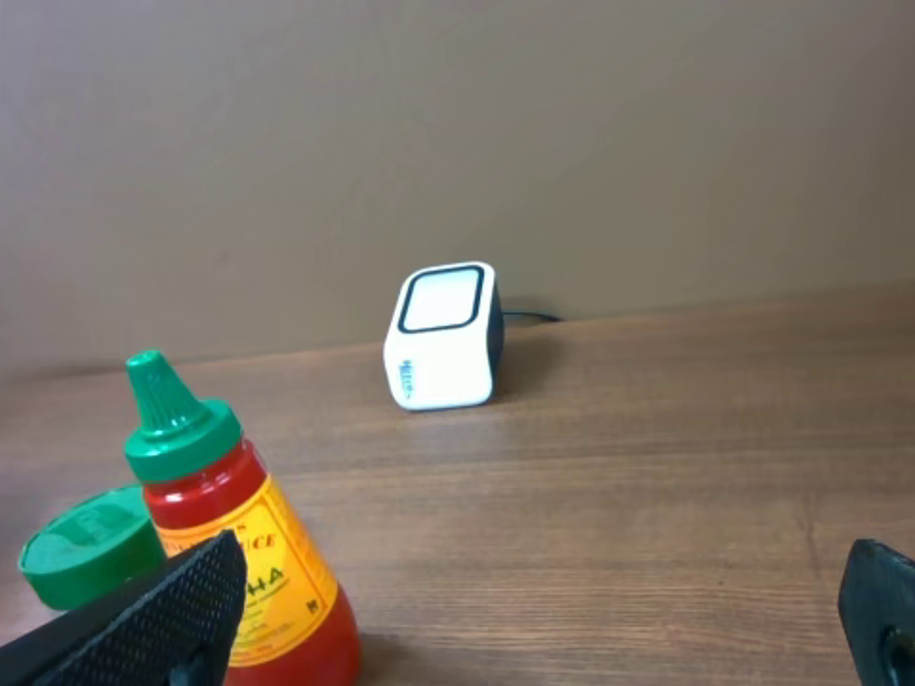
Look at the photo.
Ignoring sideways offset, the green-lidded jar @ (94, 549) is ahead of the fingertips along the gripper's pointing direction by 6.0 inches.
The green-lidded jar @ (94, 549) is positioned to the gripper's left.
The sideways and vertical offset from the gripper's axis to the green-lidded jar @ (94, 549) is 8.5 inches to the left and 5.6 inches down.
